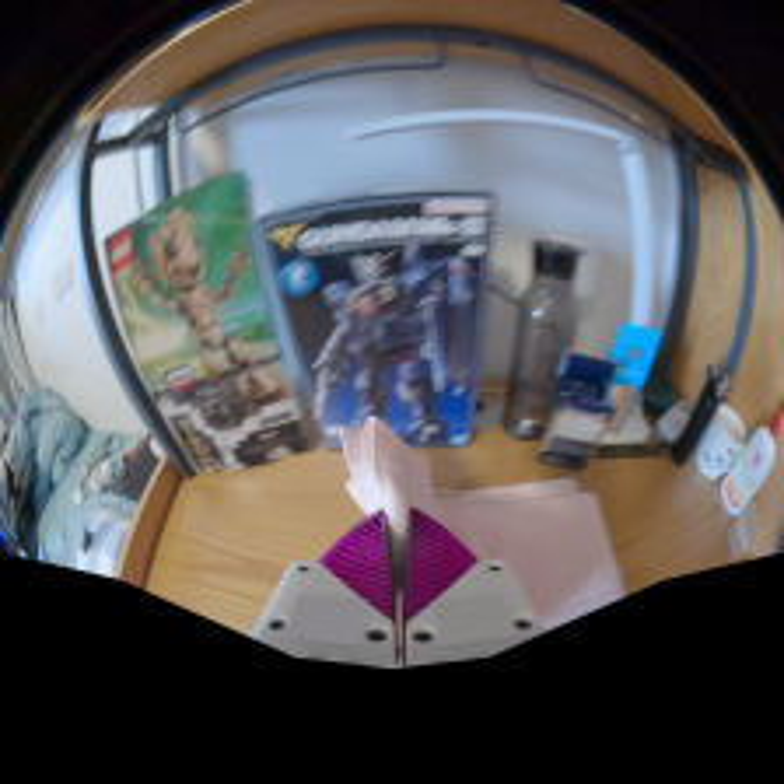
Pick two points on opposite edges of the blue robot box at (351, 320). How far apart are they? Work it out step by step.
True size ≈ 18.8 cm
Opposite edges: (281, 320), (481, 320)
Size in pixels = 481 - 281 = 200 px
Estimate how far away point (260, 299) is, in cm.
29.1
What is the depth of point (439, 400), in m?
0.342
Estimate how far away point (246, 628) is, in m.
0.214
